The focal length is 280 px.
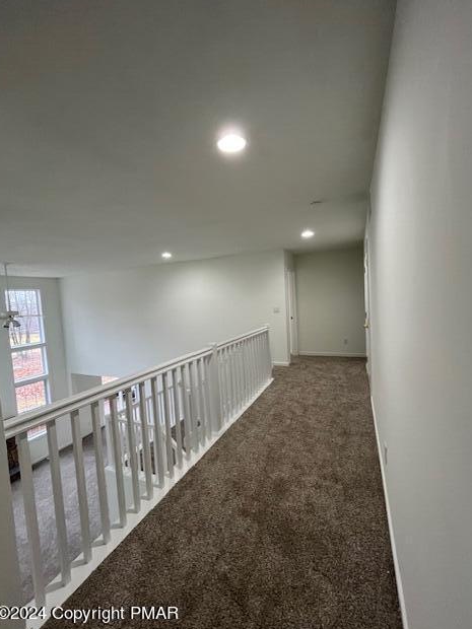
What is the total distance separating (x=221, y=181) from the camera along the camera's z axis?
2294mm

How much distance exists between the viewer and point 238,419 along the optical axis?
3057 mm

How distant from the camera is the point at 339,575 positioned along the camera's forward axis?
4.27 ft

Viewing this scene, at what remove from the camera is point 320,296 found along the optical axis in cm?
606

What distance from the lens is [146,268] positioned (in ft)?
23.0

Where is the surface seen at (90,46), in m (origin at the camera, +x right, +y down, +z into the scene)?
(-0.55, -1.02, 1.07)

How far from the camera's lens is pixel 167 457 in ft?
6.69

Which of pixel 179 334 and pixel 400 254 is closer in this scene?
pixel 400 254

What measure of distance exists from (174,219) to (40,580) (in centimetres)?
311

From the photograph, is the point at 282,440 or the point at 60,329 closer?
the point at 282,440

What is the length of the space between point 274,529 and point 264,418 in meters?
1.48

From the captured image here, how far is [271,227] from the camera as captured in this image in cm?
388

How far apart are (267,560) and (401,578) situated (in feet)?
1.95

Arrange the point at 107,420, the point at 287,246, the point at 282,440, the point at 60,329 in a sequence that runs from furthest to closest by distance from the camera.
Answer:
the point at 60,329, the point at 287,246, the point at 107,420, the point at 282,440

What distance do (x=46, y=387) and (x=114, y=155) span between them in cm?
784

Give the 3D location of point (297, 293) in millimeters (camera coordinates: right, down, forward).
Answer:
(1382, -466, 6246)

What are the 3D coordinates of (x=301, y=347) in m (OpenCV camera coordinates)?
(1.48, 0.74, 6.28)

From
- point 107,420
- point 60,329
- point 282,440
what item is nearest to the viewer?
point 282,440

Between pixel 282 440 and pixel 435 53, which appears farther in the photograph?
pixel 282 440

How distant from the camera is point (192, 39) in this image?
1.06 m

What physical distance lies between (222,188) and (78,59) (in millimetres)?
1422

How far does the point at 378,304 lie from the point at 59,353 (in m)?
8.46

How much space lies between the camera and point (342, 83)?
134 centimetres
